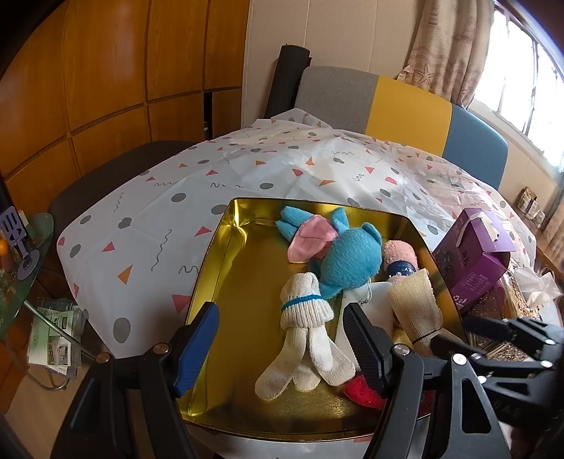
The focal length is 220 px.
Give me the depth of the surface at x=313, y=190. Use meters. About 0.414 m from the camera.
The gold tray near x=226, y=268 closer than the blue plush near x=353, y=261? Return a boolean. false
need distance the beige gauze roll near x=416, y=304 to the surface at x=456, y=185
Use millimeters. Somewhere around 705 mm.
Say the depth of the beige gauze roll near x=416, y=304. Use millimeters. Somewhere near 170 mm.
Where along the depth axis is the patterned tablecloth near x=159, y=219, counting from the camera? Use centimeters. The depth is 33.4 cm.
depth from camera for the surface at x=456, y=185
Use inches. Around 22.4 in.
